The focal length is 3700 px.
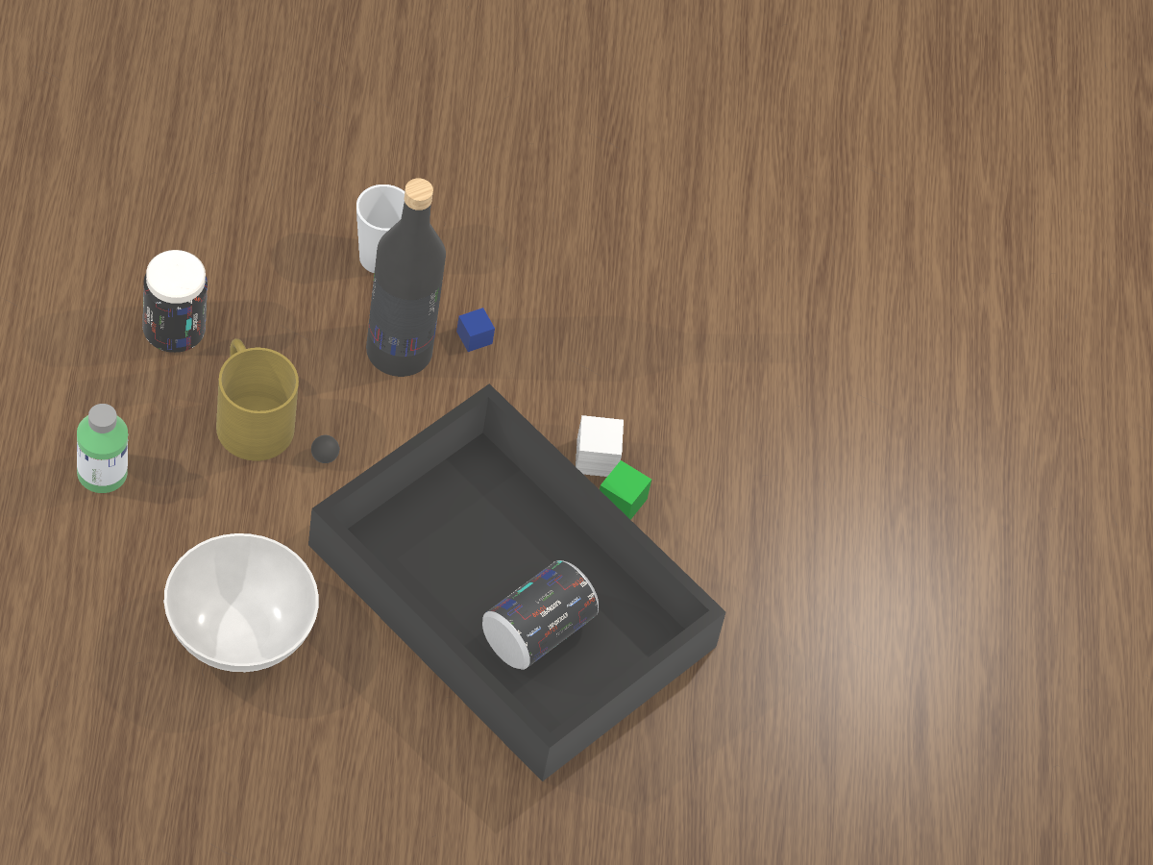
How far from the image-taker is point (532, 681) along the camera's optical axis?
157.12 inches

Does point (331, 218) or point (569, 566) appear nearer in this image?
point (569, 566)

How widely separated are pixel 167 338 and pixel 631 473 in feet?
1.78

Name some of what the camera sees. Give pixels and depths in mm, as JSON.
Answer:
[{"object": "can", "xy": [540, 614], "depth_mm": 3954}]

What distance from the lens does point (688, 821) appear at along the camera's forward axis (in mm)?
3922

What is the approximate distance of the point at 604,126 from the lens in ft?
14.52

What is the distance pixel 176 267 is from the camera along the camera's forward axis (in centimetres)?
410.8

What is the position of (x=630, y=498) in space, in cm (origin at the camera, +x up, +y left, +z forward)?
(-7.3, -6.0, 408.8)

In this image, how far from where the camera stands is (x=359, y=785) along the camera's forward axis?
390.2cm

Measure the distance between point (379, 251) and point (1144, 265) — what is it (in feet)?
3.14

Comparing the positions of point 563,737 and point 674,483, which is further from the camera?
point 674,483

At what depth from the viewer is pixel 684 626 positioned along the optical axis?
4.04 meters

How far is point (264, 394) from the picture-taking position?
163.38 inches

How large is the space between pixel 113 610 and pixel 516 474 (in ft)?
1.57

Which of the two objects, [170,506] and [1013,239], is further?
[1013,239]

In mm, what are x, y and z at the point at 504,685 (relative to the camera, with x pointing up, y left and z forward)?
(-272, 77, 3985)

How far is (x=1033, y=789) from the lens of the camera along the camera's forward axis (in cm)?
398.9

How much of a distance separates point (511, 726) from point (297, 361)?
54.0cm
